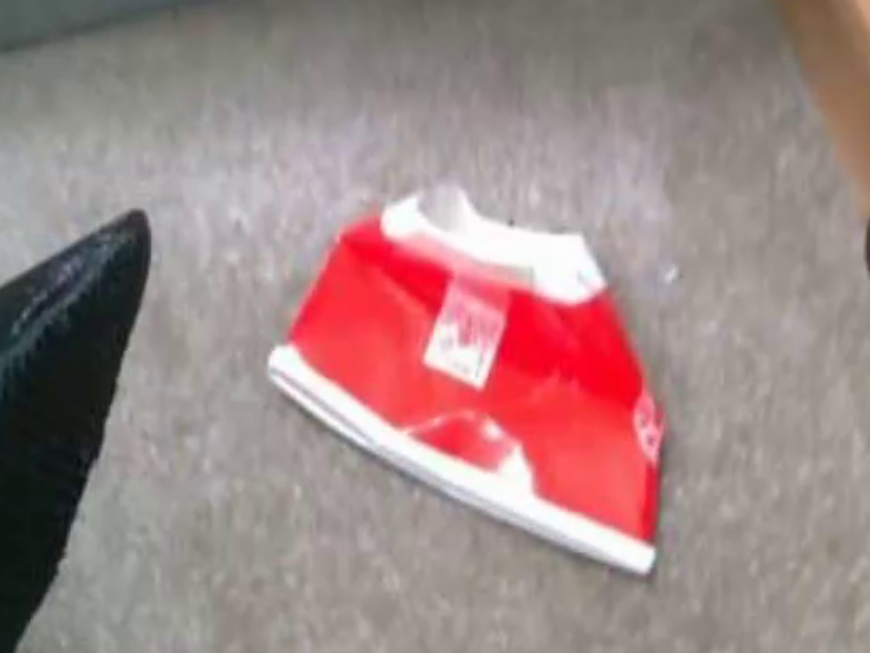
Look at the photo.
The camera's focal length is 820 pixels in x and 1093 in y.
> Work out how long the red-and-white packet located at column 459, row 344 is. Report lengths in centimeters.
15.2 cm
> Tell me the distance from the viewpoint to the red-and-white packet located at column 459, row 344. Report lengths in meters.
0.344 m
